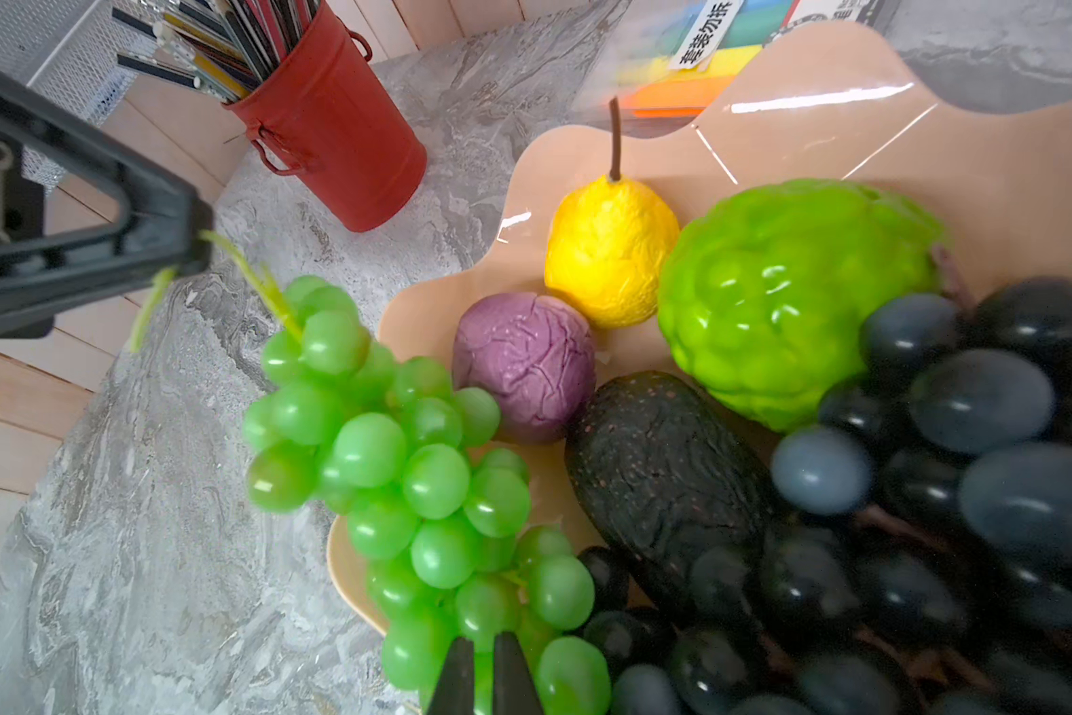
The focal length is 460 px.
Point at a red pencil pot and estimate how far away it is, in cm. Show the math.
Position in the image: (338, 119)
Edge pixels: (291, 175), (381, 84)
Apparent span = √((381 − 291)² + (175 − 84)²) = 128 px
Real span ≈ 8.8 cm
Distance from the camera = focal length × real span ÷ apparent span = 460 × 8.8 ÷ 128 = 31.6 cm
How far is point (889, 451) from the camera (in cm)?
9.7
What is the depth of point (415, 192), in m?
0.360
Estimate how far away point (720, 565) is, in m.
0.109
